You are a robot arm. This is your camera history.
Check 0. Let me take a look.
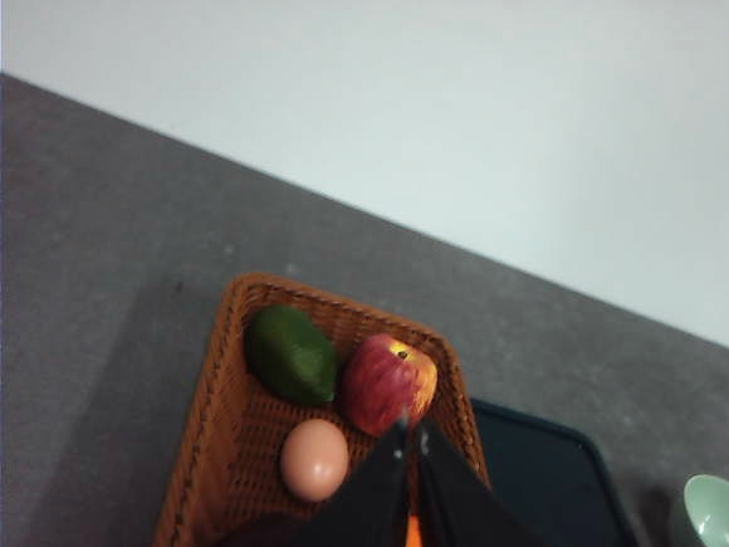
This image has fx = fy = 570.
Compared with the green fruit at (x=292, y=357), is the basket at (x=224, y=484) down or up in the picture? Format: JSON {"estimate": "down"}
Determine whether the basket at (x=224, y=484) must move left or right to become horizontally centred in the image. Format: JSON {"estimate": "right"}
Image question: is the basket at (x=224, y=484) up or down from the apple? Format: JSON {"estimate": "down"}
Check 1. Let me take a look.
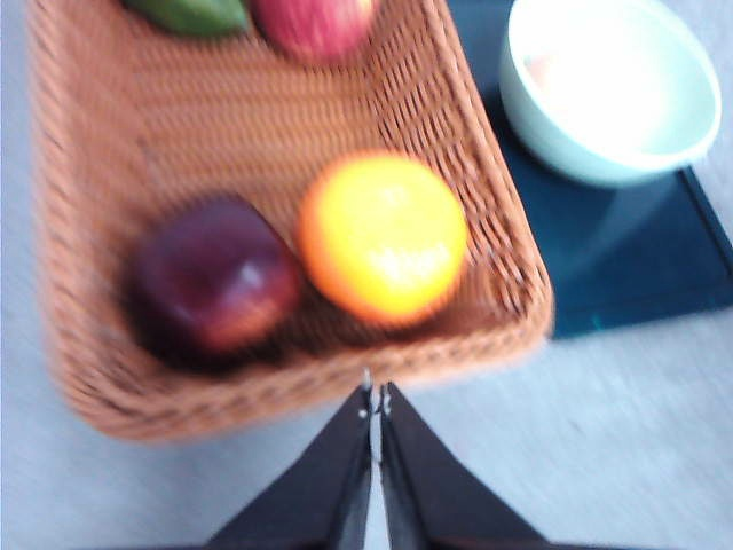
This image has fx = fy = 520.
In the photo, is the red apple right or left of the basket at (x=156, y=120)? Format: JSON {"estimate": "right"}
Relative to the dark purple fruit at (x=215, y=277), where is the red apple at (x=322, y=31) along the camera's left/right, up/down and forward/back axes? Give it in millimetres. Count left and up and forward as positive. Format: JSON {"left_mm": -30, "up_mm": 129, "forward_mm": 84}
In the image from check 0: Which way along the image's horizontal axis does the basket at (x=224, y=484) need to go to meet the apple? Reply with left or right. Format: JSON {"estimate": "right"}
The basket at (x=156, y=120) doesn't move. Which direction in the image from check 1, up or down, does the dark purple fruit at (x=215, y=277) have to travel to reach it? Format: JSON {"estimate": "up"}
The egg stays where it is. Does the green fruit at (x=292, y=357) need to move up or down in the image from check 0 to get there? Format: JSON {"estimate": "down"}
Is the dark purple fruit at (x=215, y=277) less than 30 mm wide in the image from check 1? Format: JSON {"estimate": false}
